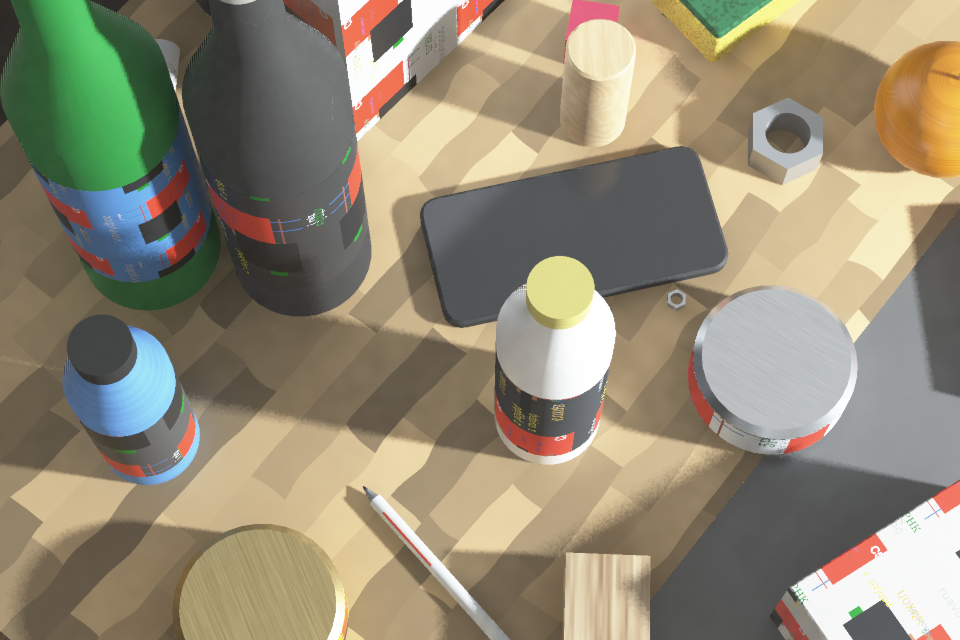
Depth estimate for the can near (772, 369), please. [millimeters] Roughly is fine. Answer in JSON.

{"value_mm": 947}

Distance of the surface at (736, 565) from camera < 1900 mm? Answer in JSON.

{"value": true}

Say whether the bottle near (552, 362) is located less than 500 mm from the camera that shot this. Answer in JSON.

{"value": false}

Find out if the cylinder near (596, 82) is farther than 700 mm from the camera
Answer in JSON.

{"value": true}

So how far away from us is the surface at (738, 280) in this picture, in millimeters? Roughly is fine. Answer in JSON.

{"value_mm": 1003}

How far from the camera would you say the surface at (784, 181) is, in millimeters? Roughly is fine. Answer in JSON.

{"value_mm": 1019}

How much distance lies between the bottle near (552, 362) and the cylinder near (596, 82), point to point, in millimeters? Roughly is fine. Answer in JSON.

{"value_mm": 191}

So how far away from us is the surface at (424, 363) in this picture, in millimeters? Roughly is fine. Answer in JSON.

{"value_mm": 985}

